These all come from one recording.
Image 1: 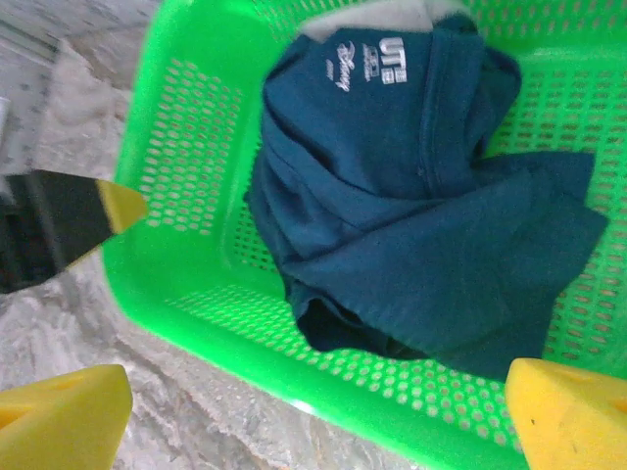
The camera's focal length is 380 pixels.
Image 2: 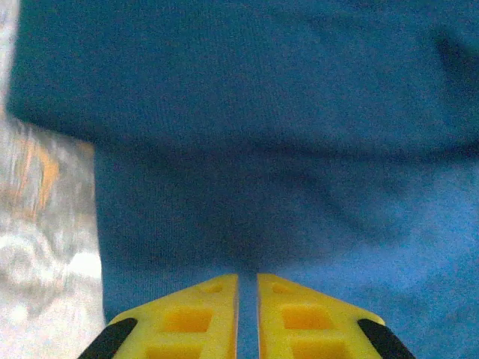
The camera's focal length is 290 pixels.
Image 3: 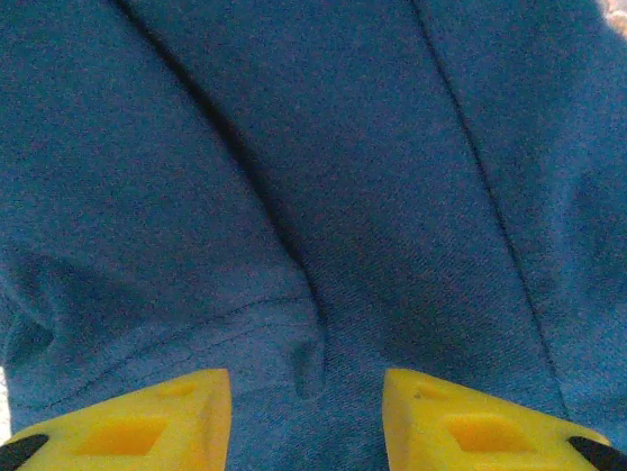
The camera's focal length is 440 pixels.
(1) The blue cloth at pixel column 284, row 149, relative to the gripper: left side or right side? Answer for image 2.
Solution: right
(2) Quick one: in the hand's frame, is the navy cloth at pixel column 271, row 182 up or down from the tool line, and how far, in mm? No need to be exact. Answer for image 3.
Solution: 41 up
